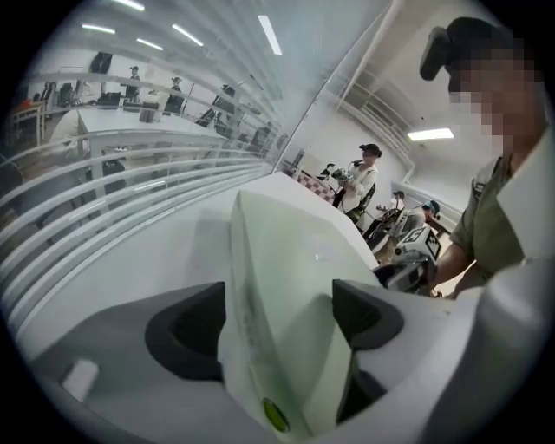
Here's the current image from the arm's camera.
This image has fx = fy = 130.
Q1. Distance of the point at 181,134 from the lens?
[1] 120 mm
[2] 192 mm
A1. [1]

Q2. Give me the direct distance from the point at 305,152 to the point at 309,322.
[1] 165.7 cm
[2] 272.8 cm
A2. [1]

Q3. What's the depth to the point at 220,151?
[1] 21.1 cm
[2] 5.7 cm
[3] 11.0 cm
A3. [1]

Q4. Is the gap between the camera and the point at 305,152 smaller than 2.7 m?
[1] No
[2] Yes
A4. [2]

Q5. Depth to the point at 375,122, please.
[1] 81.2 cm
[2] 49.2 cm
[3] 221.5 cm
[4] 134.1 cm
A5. [3]

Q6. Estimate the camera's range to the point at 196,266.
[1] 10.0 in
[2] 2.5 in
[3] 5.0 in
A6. [3]

